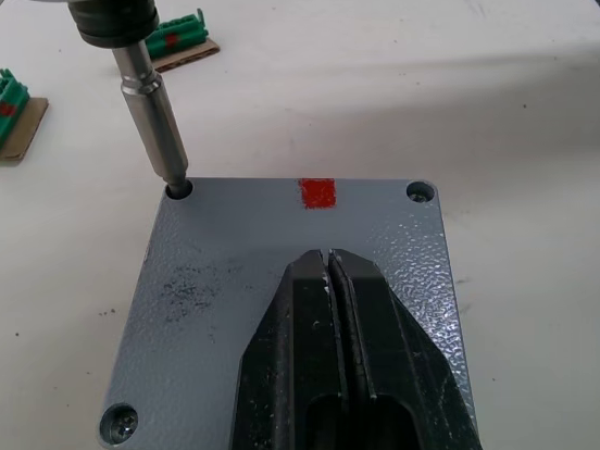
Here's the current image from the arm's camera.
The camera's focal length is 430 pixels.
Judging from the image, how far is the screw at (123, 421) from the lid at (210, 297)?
32mm
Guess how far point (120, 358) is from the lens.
92mm.
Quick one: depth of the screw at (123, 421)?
It's about 87mm away.
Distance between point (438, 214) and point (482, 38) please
Looks like 191mm.
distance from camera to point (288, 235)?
It's roughly 108mm from the lens.
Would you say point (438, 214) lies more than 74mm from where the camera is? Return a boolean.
true
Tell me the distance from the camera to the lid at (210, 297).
Its depth is about 100mm.
